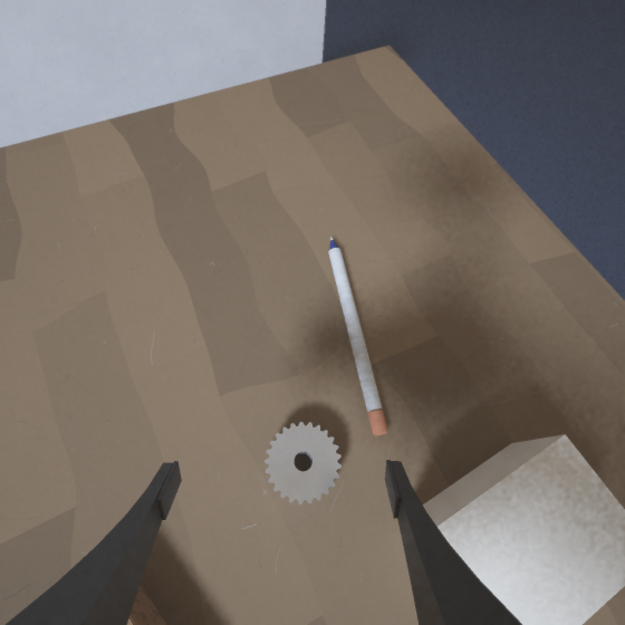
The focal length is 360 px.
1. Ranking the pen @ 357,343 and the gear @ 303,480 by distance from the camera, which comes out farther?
The pen is the farther one.
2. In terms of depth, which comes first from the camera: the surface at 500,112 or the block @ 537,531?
The nearer one is the block @ 537,531.
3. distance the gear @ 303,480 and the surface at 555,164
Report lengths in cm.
approx 150.1 centimetres
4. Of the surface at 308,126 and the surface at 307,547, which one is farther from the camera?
Looks like the surface at 308,126.
